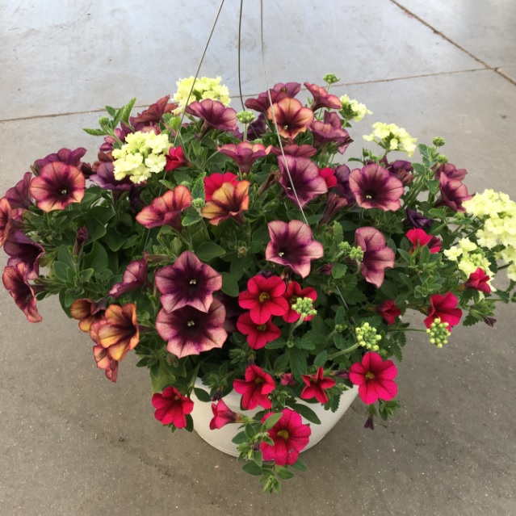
Question: Please tell me how long the pale yellow flower cluster at (140, 156) is. I need it in cm. Digits only.
Answer: 6.7

Question: How far away does the pale yellow flower cluster at (140, 156) sit from the point where this was shot? I need it in cm. Digits only.
Answer: 79.0

Question: Straight-line distance, the magenta flower at (192, 329) to the pale yellow flower cluster at (140, 156)? I need it in cm. Digits only.
Answer: 19.0

